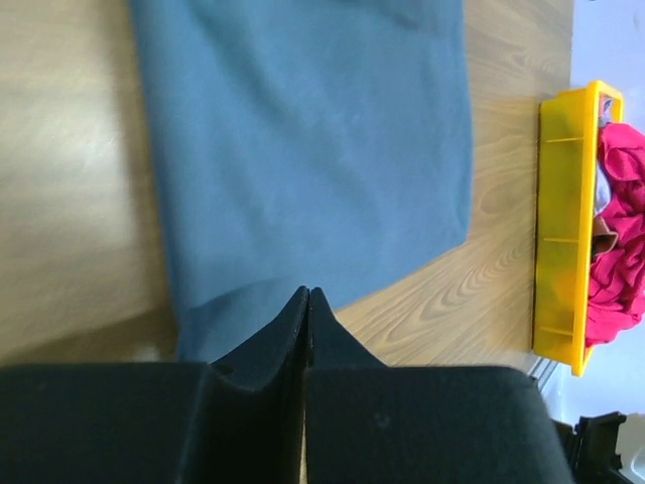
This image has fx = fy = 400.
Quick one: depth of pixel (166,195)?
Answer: The range from the camera to pixel (166,195) is 141 millimetres.
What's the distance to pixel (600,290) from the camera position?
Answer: In this image, the depth of pixel (600,290) is roughly 554 millimetres.
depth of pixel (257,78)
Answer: In camera coordinates, pixel (257,78) has a depth of 161 millimetres.
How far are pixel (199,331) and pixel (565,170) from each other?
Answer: The estimated distance from pixel (565,170) to pixel (199,331) is 500 millimetres.
